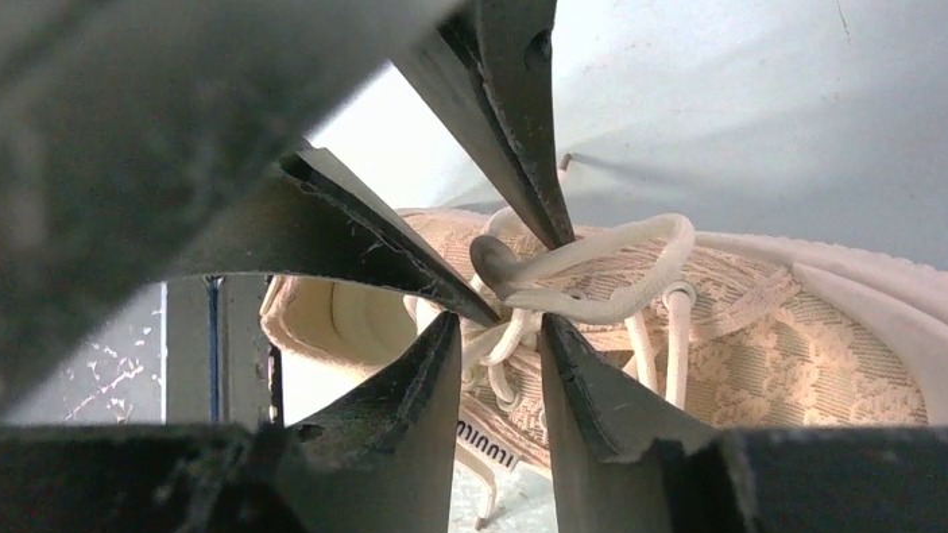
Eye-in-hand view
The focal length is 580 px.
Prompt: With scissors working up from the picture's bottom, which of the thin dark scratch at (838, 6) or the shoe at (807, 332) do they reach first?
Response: the shoe

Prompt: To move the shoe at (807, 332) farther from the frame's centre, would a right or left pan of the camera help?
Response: left

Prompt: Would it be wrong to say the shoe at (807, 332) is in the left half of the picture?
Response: yes

